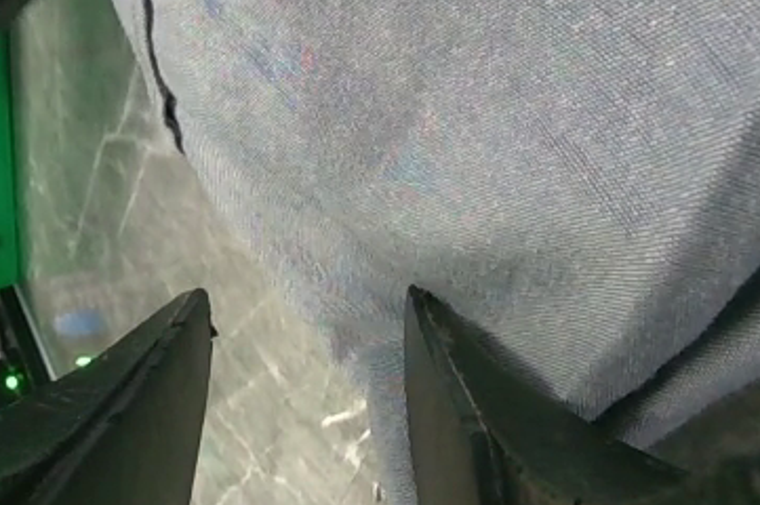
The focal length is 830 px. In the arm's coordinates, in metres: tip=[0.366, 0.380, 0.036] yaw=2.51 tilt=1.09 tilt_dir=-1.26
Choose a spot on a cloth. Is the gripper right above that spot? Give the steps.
Cloth: at (573, 22)
Spot straight below the gripper: (355, 296)
Gap right in the picture ≈ 0.047 m
Gap up in the picture ≈ 0.054 m
Picture right, in the arm's axes = (cos(yaw), sin(yaw)) = (cos(2.51), sin(2.51)) = (-0.807, 0.590)
Picture up, in the arm's axes = (-sin(yaw), cos(yaw)) = (-0.590, -0.807)
Move = gap right × picture right + gap up × picture up = 0.047 × (-0.807, 0.590) + 0.054 × (-0.590, -0.807) = (-0.070, -0.016) m
Target = tip + move = (0.366, 0.380) + (-0.070, -0.016) = (0.296, 0.364) m
Length of the move = √((-0.070)² + (-0.016)²) = 0.072 m
Lined up (within 0.02 m)? 0.072 ≥ 0.02, so no
